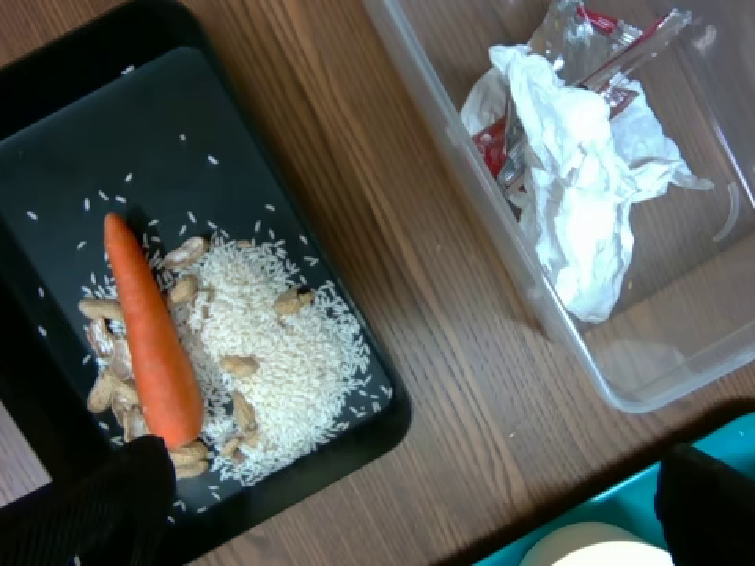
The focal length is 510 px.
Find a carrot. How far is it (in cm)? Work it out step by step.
Location: (148, 346)
Endpoints: (119, 216), (184, 444)
Span in pixels = √((184 − 119)² + (444 − 216)²) = 237 px
Actual span ≈ 13.3 cm
Depth = focal length × actual span ÷ span in pixels = 510 × 13.3 ÷ 237 = 28.6 cm
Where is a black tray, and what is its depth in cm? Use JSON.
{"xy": [7, 142], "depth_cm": 29.0}
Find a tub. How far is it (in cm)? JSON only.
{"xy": [651, 392], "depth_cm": 23.2}
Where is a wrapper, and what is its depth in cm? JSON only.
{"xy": [502, 150], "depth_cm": 27.9}
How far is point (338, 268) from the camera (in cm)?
30.9
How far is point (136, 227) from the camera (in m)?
0.30
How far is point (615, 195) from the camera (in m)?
0.27
